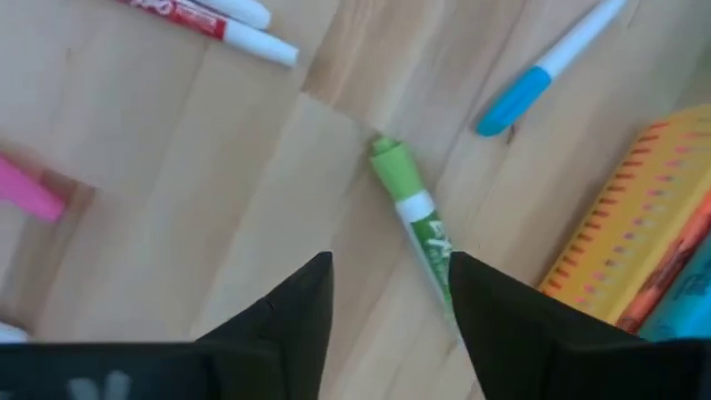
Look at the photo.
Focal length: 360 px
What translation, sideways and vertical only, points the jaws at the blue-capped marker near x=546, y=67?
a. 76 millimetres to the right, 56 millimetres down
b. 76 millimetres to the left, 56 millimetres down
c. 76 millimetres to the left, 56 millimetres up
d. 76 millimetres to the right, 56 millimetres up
d
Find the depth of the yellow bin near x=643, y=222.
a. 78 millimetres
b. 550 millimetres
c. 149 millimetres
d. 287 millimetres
c
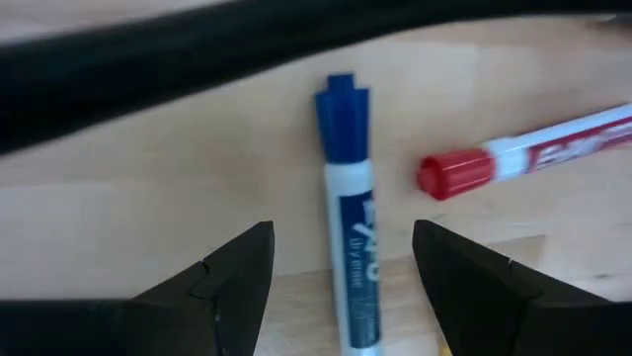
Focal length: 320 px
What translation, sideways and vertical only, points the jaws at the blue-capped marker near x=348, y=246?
0 millimetres to the right, 4 millimetres down.
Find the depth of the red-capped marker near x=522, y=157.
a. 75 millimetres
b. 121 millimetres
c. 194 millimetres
b
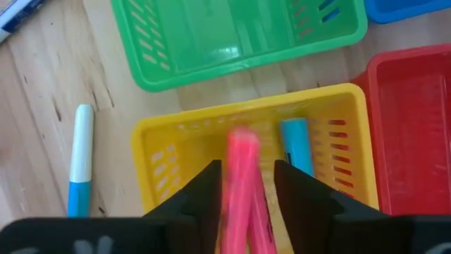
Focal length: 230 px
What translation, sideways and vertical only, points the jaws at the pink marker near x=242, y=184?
3 millimetres to the left, 4 millimetres down.
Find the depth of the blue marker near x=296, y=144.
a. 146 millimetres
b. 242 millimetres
a
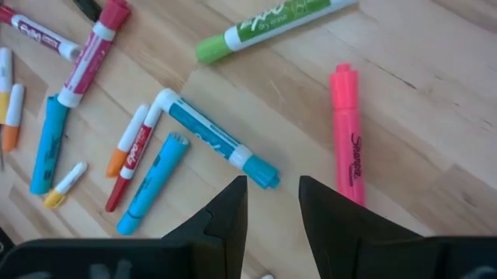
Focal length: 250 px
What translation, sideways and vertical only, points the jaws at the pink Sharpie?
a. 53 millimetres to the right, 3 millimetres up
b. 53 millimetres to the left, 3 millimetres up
a
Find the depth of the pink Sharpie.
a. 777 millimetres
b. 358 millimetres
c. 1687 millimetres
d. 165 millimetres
d
